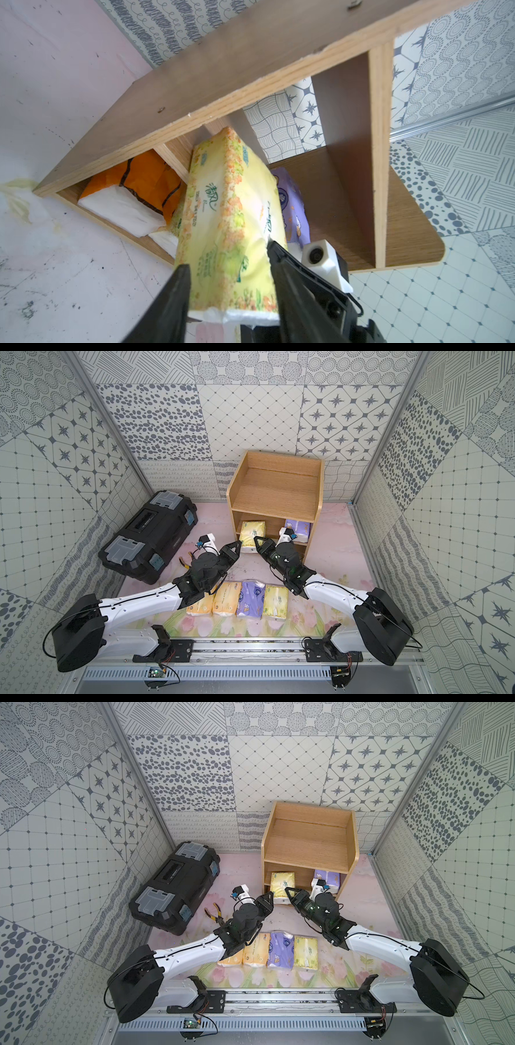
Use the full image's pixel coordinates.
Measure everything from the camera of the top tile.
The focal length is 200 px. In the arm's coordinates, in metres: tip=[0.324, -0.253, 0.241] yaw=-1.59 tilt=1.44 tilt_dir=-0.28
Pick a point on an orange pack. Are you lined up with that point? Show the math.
Orange pack: at (142, 176)
Where the gripper would land if it went straight down: (0, 321)
Gap right in the image ≈ 0.007 m
Gap up in the image ≈ 0.120 m
Image right, in the arm's axes = (cos(yaw), sin(yaw)) = (cos(-1.59), sin(-1.59)) = (-0.019, -1.000)
Image up, in the arm's axes = (-sin(yaw), cos(yaw)) = (1.000, -0.019)
Move = gap right * image right + gap up * image up = 0.007 * (-0.019, -1.000) + 0.120 * (1.000, -0.019) = (0.120, -0.009) m
New position = tip + move = (0.324, -0.253) + (0.120, -0.009) = (0.444, -0.262) m
Distance to move = sqrt(0.120^2 + (-0.009)^2) = 0.120 m
Lined up (within 0.02 m)? 0.120 >= 0.02, so no
